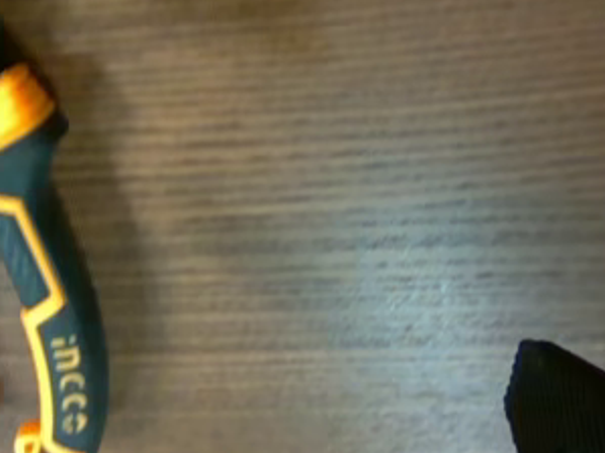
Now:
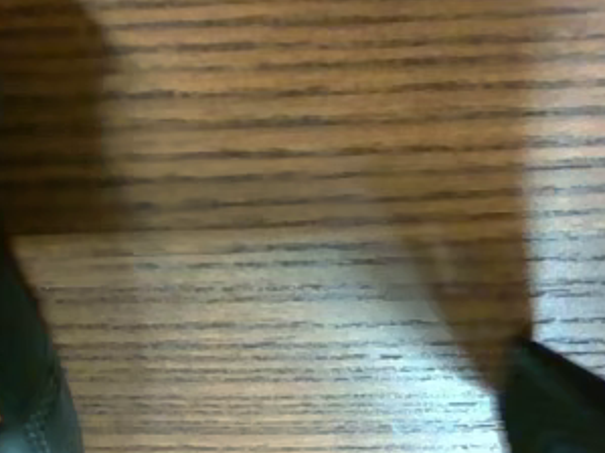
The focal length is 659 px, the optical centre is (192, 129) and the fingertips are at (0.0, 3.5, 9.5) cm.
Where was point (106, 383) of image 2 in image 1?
[120, 314]
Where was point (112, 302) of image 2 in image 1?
[124, 257]
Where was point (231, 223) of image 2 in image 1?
[193, 204]
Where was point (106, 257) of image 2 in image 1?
[121, 228]
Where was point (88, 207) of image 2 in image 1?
[111, 194]
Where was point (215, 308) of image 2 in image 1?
[185, 259]
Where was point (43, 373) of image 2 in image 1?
[87, 285]
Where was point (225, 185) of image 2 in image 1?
[188, 180]
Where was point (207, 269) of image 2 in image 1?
[180, 233]
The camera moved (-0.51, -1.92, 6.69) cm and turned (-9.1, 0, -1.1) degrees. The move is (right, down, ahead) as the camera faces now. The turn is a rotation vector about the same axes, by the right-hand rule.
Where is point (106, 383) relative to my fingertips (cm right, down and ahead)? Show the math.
In image 1: (120, 314)
Lens distortion: small
Corrected for the turn = (120, 314) rotated by (9.1, 0, 1.1) degrees = (120, 204)
Parallax in y = 204 - 383 = -179 px
Pixels from centre = 204 - 129 = 75 px
Depth = (focal length * move down - pixels from centre * move ahead) / parallax = (659 * (-1.92) - 75 * 6.69) / (-179) = (-1265.28 - 501.75) / (-179) = -1767.03 / (-179) = 9.9 cm
Right of the camera = (x - centre x) * depth / focal length = (106 - 192) * 9.9 / 659 = -1.3 cm
Down from the camera = (y - centre y) * depth / focal length = (383 - 129) * 9.9 / 659 = 3.8 cm
Offset = (right, down, depth) - fingertips = (-1.3, 3.8, 9.9) - (0.0, 3.5, 9.5) = (-1.3, 0.3, 0.4) cm
Is that point where the fingertips would close? yes
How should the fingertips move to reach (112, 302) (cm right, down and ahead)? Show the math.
In image 1: (124, 257)
Lens distortion: small
Corrected for the turn = (124, 257) rotated by (9.1, 0, 1.1) degrees = (124, 149)
Parallax in y = 149 - 302 = -153 px
Pixels from centre = 149 - 129 = 20 px
Depth = (focal length * move down - pixels from centre * move ahead) / parallax = (659 * (-1.92) - 20 * 6.69) / (-153) = (-1265.28 - 133.8) / (-153) = -1399.08 / (-153) = 9.1 cm
Right of the camera = (x - centre x) * depth / focal length = (112 - 192) * 9.1 / 659 = -1.1 cm
Down from the camera = (y - centre y) * depth / focal length = (302 - 129) * 9.1 / 659 = 2.4 cm
Offset = (right, down, depth) - fingertips = (-1.1, 2.4, 9.1) - (0.0, 3.5, 9.5) = (-1.1, -1.1, -0.4) cm
Is that point where the fingertips would close? maybe
